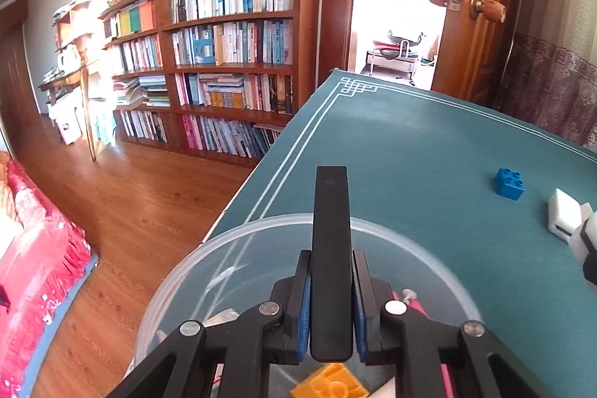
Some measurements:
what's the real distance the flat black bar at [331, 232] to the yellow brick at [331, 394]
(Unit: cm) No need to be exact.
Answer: 9
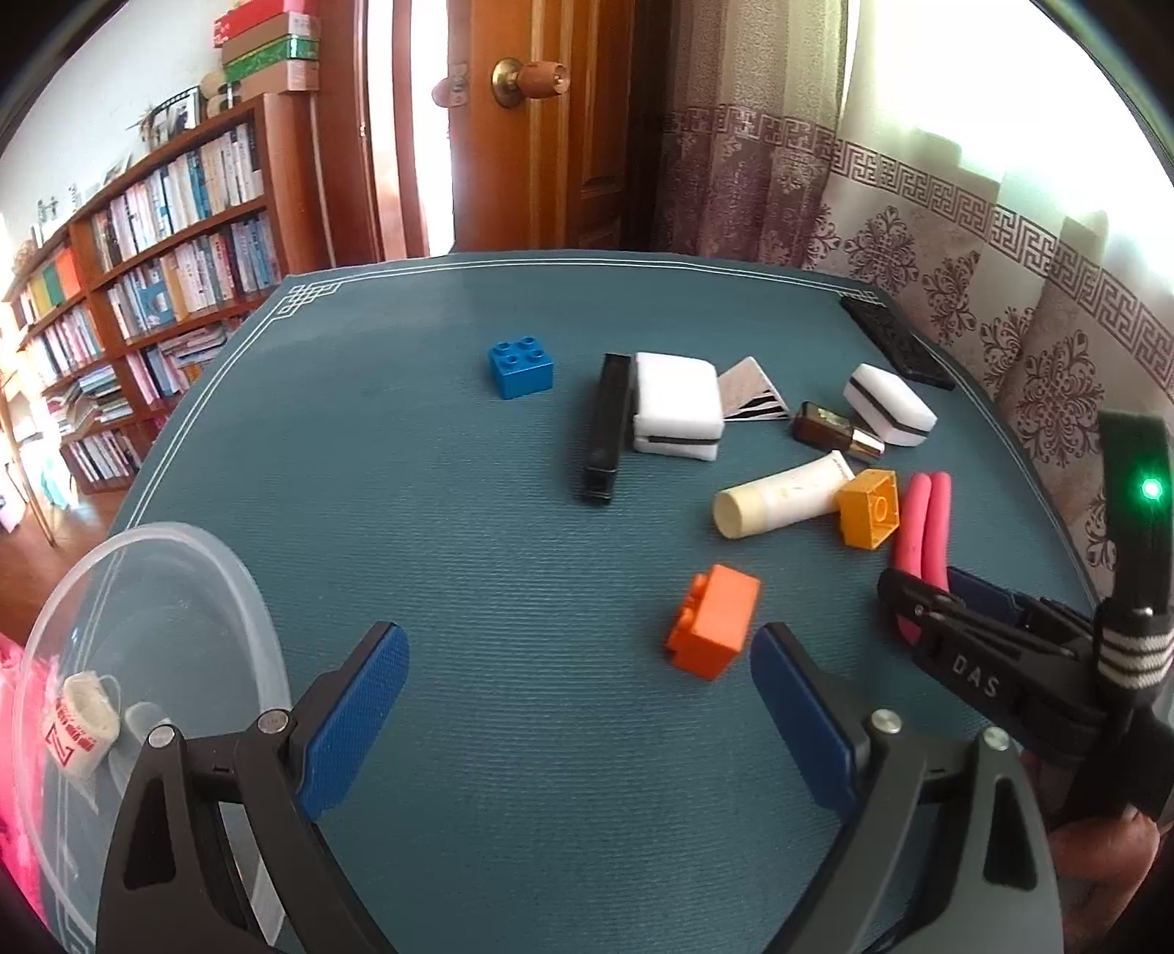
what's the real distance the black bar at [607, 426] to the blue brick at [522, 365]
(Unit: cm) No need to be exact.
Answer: 8
